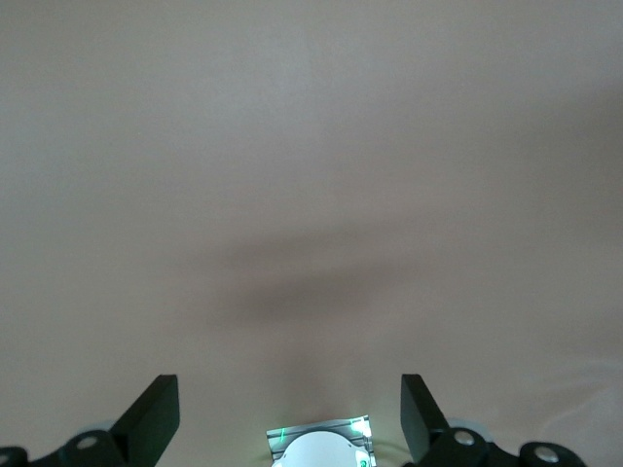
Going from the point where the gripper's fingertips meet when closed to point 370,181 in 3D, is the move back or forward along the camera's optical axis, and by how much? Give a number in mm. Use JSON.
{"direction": "forward", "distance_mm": 430}

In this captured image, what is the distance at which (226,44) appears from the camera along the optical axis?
53.6 cm

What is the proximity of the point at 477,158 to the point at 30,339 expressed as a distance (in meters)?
0.80

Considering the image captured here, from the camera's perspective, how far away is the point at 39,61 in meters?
0.53

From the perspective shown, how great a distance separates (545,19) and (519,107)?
12.3 centimetres

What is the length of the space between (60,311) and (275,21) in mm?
577

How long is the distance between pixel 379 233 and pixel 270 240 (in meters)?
0.18

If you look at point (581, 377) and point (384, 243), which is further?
point (581, 377)

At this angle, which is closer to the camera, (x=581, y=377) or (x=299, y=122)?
(x=299, y=122)

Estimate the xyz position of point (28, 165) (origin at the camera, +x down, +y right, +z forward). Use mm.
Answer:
(-109, -433, 567)

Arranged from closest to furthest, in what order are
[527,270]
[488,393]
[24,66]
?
1. [24,66]
2. [527,270]
3. [488,393]

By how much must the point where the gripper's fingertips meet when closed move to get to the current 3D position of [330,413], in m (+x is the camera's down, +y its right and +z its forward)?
(0.264, 0.040, 0.534)

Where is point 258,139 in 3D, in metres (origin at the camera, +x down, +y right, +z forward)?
(-0.149, -0.085, 0.571)

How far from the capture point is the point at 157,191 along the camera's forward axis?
584 mm

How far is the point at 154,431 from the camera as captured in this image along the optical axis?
0.13 metres

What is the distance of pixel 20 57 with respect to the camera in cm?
53.0

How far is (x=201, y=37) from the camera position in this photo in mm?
532

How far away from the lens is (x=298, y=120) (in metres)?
0.57

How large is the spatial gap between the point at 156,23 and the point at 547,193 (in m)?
0.65

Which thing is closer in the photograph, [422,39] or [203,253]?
[422,39]

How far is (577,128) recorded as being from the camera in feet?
1.92

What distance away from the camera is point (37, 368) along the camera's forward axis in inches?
25.66

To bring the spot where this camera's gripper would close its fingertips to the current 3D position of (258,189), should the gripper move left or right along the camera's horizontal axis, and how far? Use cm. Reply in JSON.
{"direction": "left", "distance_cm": 7.7}

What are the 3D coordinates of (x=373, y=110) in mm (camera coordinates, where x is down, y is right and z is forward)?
(-192, 89, 567)

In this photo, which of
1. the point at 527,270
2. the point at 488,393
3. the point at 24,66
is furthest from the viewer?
the point at 488,393

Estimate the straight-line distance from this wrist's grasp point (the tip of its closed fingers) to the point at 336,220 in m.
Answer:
0.45

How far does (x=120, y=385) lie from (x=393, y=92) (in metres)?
0.68
